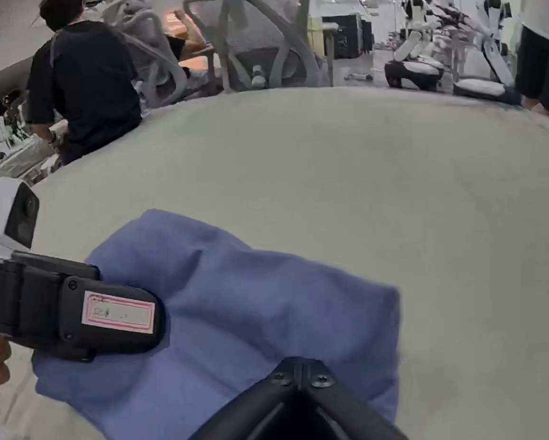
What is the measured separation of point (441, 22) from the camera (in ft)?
7.02

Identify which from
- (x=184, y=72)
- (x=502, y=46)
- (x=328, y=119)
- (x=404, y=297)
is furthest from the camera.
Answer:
(x=502, y=46)

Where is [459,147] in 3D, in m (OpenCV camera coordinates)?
(0.334, -0.141, 0.407)

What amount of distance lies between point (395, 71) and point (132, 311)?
366.0 cm

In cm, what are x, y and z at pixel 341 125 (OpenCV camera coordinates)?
(13.9, -20.4, 54.3)

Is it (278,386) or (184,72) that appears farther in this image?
(184,72)

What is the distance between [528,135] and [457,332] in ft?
2.09

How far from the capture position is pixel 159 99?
143.5 centimetres

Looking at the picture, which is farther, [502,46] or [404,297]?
[502,46]

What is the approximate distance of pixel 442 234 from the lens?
246 millimetres

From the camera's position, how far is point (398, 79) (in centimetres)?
287.8

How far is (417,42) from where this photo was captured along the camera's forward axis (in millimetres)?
2593

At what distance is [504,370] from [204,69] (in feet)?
6.14

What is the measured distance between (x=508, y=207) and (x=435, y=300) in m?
0.20

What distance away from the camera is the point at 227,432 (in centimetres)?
5.8

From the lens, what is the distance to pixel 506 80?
1753 mm

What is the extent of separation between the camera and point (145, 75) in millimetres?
1355

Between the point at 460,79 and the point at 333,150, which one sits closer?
the point at 333,150

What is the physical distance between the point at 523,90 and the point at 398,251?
4.999 feet

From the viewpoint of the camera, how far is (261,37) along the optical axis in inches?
37.12

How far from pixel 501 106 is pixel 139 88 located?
177.4 cm

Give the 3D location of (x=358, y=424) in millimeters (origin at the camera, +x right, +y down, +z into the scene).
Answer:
(22, 55, 57)

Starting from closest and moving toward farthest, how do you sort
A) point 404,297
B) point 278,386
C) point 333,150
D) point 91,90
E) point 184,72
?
point 278,386
point 404,297
point 333,150
point 91,90
point 184,72
